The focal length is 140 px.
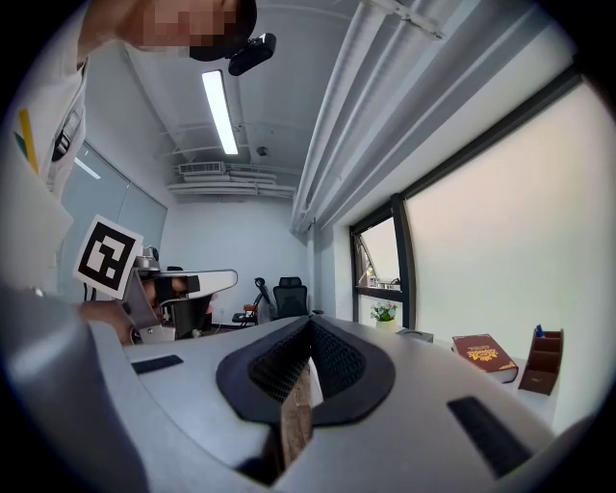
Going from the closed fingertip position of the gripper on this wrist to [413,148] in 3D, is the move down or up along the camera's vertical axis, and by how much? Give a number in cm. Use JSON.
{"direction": "up", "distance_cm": 62.3}

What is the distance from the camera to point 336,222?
1912mm

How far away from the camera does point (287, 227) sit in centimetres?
293.7

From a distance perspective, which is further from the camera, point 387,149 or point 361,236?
point 361,236

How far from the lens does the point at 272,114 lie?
1.626 meters

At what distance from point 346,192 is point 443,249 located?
1.108 m

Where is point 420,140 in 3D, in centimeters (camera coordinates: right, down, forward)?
(62.6, -59.7, 60.3)

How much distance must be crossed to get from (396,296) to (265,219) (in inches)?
102.94

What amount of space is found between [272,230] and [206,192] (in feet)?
5.107

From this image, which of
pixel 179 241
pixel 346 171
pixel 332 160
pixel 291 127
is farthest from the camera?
pixel 179 241

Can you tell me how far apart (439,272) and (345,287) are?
118.5 cm

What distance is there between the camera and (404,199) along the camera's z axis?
112.5 centimetres

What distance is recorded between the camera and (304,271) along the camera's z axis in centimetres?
281.0

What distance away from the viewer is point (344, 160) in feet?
3.391

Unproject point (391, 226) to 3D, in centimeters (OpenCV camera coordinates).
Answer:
(84.4, -18.8, 139.9)

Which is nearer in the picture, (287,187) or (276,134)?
(276,134)

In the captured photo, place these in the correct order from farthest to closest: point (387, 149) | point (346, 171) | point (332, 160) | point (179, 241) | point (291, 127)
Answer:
point (179, 241)
point (291, 127)
point (346, 171)
point (332, 160)
point (387, 149)

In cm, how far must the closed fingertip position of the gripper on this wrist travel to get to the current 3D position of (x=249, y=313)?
242.6

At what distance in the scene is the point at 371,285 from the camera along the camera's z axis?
72.09 inches

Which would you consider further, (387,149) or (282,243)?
(282,243)

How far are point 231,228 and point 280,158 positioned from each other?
1673 mm

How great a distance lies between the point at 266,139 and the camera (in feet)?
6.772

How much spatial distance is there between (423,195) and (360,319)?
5.235ft

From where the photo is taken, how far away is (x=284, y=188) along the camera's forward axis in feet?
8.623

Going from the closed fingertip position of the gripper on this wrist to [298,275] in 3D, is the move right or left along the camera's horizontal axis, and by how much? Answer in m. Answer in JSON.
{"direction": "left", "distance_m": 0.213}

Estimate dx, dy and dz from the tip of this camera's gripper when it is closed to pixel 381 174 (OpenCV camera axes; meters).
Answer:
(0.553, -0.590, 0.882)

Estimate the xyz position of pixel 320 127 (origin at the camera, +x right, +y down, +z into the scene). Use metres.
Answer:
(0.061, -0.740, 0.772)
